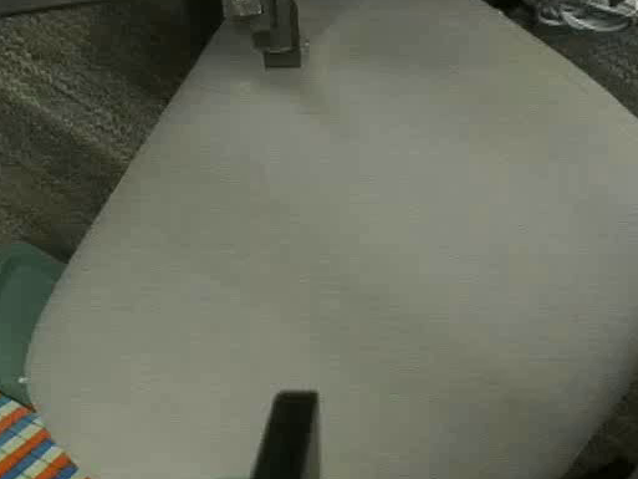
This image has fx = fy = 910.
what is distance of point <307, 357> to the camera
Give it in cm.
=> about 77.0 cm
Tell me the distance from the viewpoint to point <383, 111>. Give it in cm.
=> about 74.2 cm
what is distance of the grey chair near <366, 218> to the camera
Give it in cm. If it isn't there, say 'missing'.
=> about 74.8 cm
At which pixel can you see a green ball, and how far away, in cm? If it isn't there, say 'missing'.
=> missing
